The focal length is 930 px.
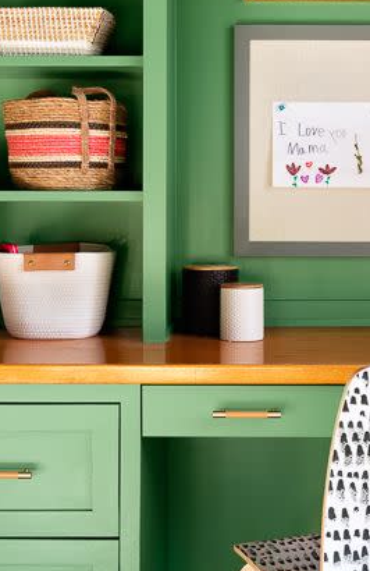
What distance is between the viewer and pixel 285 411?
1.96 m

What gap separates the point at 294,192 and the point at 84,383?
83cm

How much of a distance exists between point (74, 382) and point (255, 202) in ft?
2.55

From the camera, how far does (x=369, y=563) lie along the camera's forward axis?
62.0 inches

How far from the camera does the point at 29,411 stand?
2.00 meters

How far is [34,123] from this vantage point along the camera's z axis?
7.40 feet

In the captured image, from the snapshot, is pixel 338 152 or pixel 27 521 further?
pixel 338 152

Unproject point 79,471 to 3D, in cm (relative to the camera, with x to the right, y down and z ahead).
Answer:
(-21, 38, 200)

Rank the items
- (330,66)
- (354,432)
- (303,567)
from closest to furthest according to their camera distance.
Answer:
(354,432) < (303,567) < (330,66)

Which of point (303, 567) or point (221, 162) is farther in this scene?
point (221, 162)

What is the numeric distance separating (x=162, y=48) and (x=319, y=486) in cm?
127

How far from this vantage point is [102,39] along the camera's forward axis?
2.26 meters

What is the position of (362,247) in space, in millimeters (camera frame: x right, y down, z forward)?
(475, -103, 2476)

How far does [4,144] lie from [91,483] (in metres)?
0.98

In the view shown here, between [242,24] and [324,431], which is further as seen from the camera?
[242,24]

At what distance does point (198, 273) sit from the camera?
232cm

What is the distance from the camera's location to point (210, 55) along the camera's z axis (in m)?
2.46

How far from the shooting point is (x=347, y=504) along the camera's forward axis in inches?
60.7

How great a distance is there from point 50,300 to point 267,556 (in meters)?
0.78

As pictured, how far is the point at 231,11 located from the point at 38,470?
49.7 inches

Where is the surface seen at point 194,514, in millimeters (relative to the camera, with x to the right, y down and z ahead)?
(28, 618, 2633)

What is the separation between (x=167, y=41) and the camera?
2.19 metres

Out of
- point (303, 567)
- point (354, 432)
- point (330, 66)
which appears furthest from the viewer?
point (330, 66)
